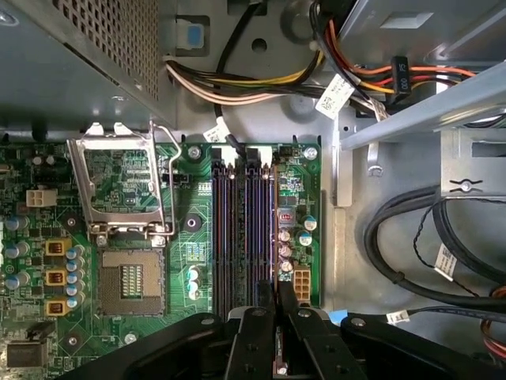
**After turning this image a quarter turn clockwise, is the open CPU socket below or above the ram?
[A] below
[B] above**
B

**Drawing a vertical divider line midway between the open CPU socket and the ram, which side of it is the ram on, right or left?
[A] left
[B] right**
B

